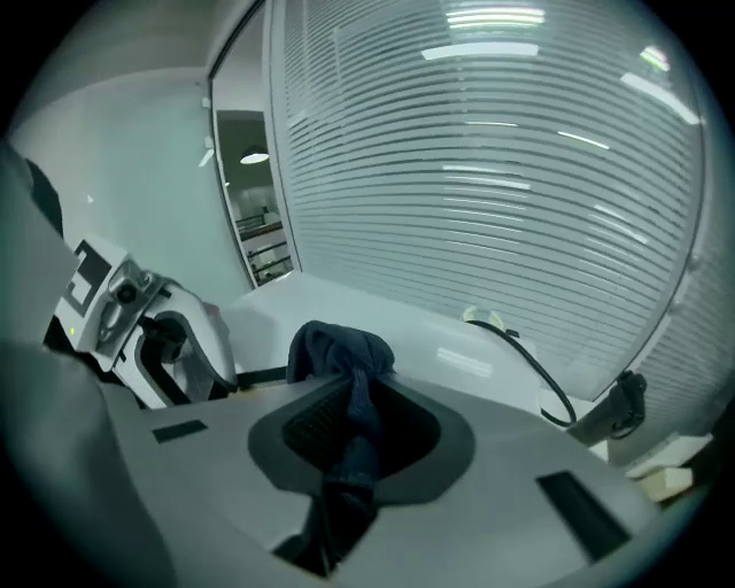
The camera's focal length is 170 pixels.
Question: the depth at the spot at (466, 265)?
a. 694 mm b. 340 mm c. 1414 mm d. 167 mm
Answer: b.

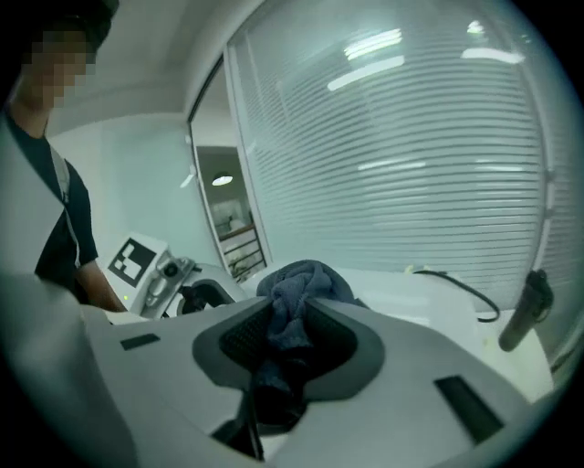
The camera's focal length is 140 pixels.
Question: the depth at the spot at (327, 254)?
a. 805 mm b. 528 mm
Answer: b.

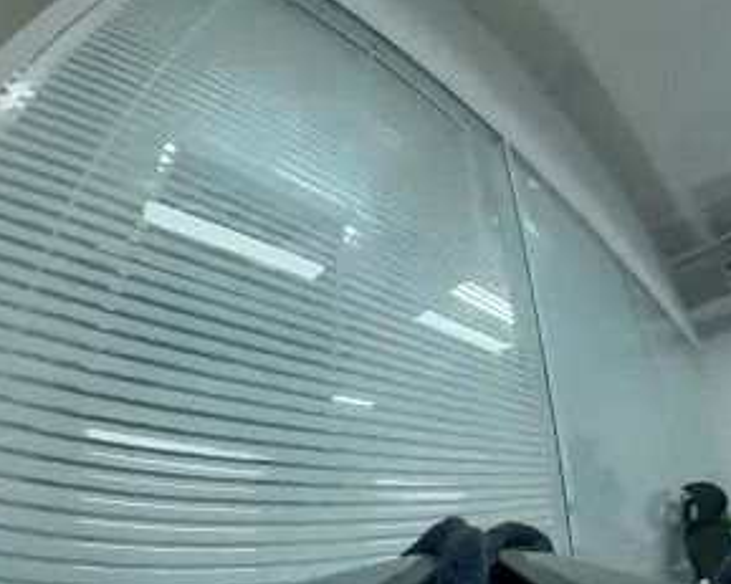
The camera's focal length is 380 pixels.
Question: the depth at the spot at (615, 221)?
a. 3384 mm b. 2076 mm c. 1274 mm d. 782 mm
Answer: b.

